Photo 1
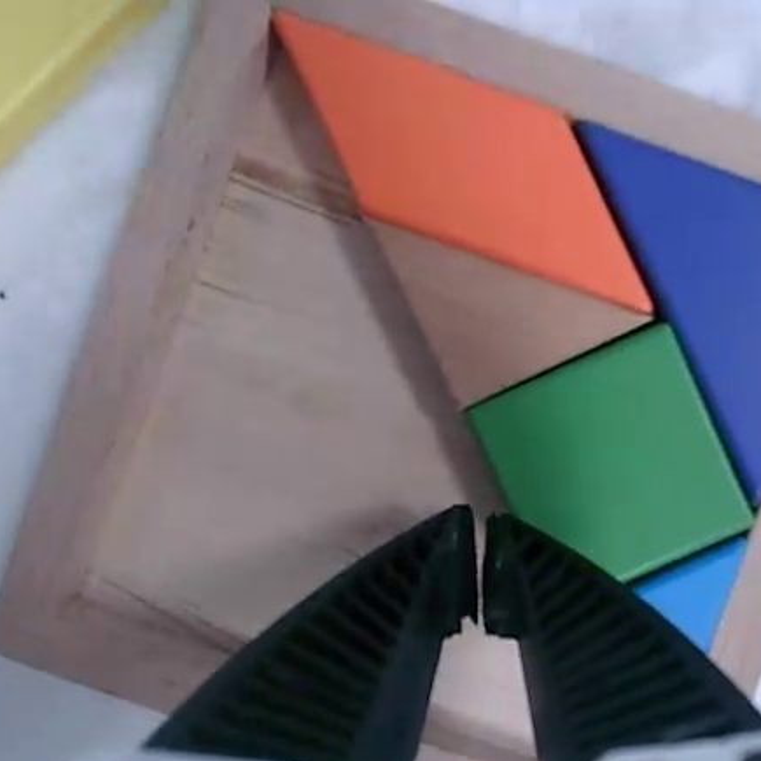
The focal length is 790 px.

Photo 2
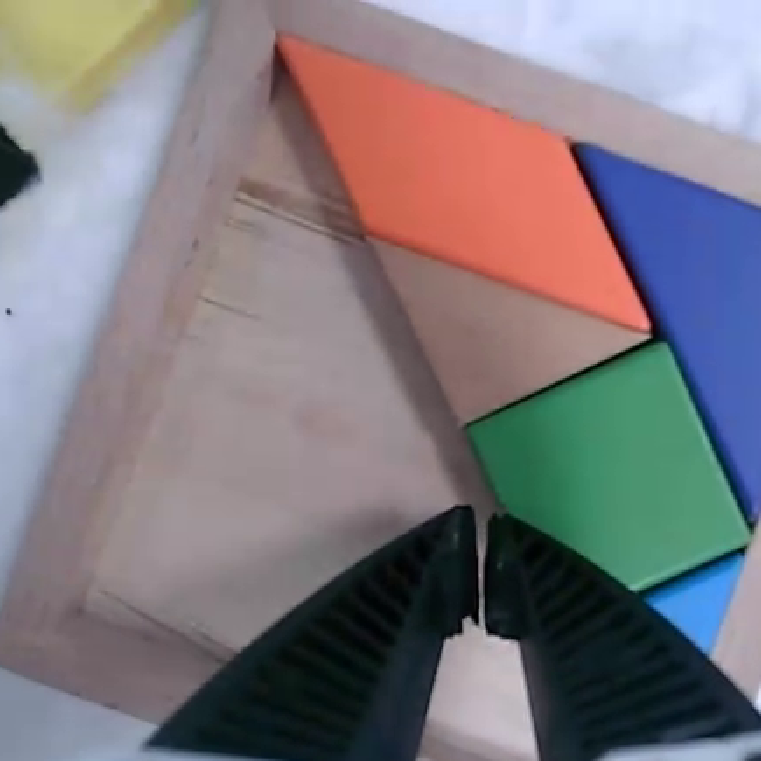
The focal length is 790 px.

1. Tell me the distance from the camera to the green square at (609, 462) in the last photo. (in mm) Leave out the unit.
128
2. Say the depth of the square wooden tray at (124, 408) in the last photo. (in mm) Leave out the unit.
133
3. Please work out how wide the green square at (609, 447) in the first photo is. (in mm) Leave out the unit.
34
